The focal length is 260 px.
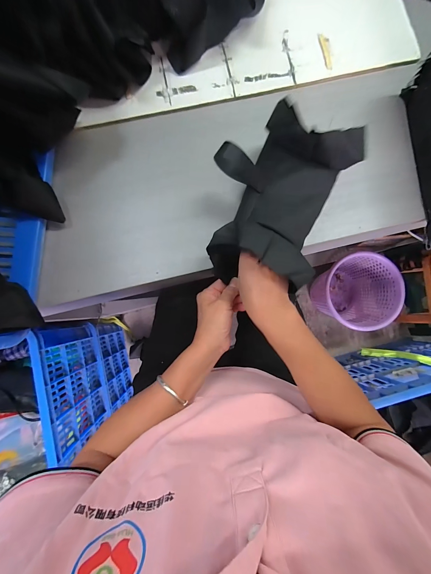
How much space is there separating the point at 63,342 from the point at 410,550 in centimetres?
70.4

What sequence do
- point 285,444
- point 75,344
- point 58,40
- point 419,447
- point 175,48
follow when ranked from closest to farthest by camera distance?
point 285,444
point 58,40
point 175,48
point 75,344
point 419,447

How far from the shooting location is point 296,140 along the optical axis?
0.34m

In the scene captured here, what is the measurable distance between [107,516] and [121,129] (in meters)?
0.51

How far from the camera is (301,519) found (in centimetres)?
18.8

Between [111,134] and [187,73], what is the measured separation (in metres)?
0.18

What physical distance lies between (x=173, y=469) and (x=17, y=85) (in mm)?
444

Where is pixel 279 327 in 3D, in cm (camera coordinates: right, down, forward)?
(8.6, 5.4, 34.4)

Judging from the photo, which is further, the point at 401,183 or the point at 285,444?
the point at 401,183

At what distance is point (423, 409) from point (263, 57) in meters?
1.24

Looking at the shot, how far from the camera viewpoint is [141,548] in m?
0.18

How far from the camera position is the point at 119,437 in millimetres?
340

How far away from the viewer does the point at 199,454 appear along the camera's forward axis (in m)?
0.26

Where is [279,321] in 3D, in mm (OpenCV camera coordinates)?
(85, 46, 343)

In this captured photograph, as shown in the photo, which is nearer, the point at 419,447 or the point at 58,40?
the point at 58,40

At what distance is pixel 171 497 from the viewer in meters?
0.20

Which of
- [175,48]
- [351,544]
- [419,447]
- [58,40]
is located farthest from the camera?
[419,447]

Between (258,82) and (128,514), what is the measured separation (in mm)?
620

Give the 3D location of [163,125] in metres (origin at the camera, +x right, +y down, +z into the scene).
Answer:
(-0.089, -0.275, 0.437)

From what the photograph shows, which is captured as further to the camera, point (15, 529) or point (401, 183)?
point (401, 183)

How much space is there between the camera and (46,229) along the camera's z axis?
417mm

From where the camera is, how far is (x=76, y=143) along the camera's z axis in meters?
0.42

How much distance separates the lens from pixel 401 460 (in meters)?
0.27
